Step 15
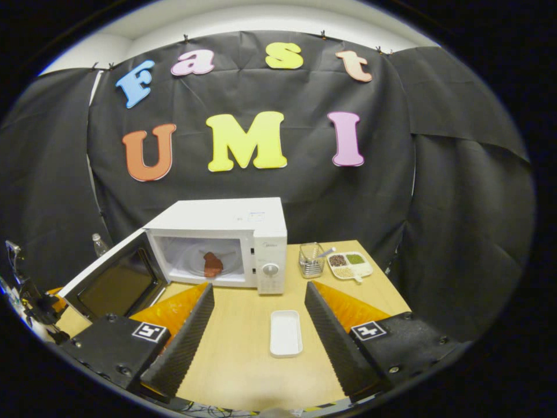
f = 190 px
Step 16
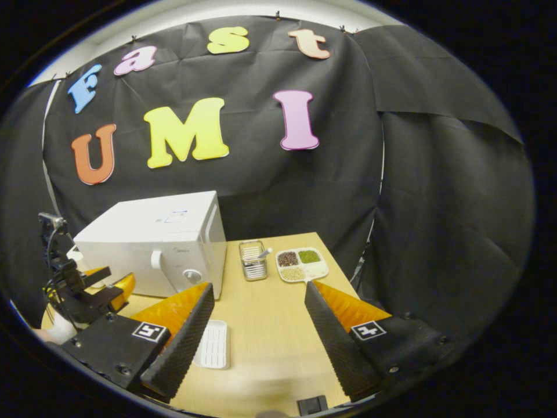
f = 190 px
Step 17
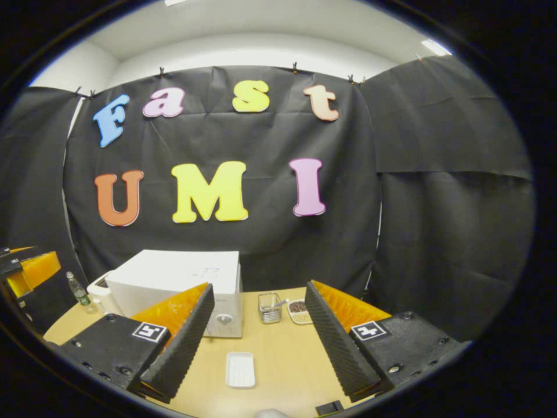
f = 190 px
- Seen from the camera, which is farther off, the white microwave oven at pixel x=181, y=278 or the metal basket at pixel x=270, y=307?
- The metal basket.
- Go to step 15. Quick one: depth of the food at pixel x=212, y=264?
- 59.9 centimeters.
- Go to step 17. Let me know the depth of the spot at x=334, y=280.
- 97.2 centimeters.
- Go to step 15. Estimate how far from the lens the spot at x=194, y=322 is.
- 8.0 centimeters.
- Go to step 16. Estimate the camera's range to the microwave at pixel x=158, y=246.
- 32.8 centimeters.
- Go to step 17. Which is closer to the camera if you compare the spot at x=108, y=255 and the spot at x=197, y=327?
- The spot at x=197, y=327.
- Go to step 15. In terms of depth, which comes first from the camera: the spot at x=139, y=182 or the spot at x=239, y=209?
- The spot at x=239, y=209.
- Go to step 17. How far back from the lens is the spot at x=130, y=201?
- 71.1 centimeters.
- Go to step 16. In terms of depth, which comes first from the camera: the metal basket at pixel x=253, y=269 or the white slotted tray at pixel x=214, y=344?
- The white slotted tray.
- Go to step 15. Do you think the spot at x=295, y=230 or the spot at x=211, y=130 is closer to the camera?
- The spot at x=211, y=130.
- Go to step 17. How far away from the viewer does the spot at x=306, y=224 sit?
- 91.3 centimeters.
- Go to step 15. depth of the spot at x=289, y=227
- 94.0 centimeters.
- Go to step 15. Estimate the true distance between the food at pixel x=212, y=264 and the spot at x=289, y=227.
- 46.0 centimeters.
